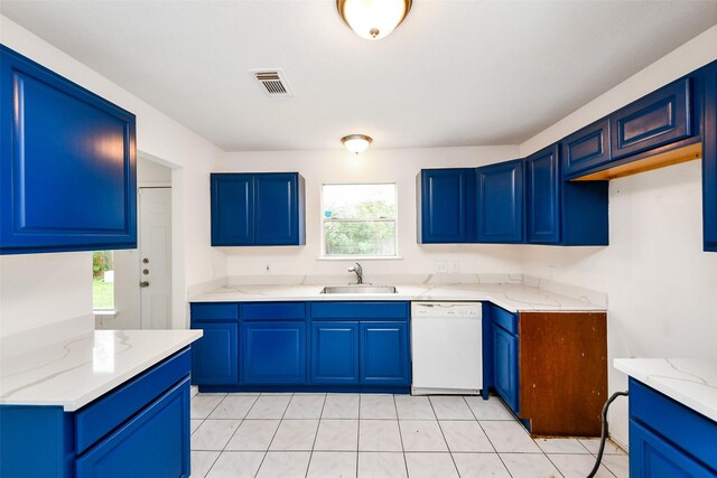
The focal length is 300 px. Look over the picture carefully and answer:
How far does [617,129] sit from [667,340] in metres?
1.22

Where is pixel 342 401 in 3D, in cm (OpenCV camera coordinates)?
(-14, 141, 258)

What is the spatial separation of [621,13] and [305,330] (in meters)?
2.83

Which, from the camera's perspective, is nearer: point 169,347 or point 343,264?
point 169,347

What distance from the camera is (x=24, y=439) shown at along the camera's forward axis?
101cm

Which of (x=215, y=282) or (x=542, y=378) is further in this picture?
(x=215, y=282)

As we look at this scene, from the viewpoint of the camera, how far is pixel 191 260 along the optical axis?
270 centimetres

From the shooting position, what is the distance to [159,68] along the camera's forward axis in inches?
69.1

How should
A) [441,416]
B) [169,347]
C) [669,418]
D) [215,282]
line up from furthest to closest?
[215,282] > [441,416] > [169,347] > [669,418]

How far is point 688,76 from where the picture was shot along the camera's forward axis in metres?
1.26

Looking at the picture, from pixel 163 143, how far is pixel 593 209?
10.7ft

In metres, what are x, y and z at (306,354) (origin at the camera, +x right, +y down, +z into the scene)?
(-0.47, 1.04, 2.68)

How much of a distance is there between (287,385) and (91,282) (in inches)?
67.9

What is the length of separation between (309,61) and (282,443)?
96.5 inches

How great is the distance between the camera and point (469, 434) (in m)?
2.12

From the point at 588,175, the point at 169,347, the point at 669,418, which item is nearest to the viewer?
the point at 669,418

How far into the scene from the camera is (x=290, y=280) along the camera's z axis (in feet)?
10.9

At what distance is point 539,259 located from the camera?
290 centimetres

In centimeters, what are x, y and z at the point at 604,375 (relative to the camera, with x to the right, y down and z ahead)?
(170, 94, 204)

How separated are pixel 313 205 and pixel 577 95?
251cm

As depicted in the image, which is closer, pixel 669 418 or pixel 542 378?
pixel 669 418

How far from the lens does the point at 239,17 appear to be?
4.46ft

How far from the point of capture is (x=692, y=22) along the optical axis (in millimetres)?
1411
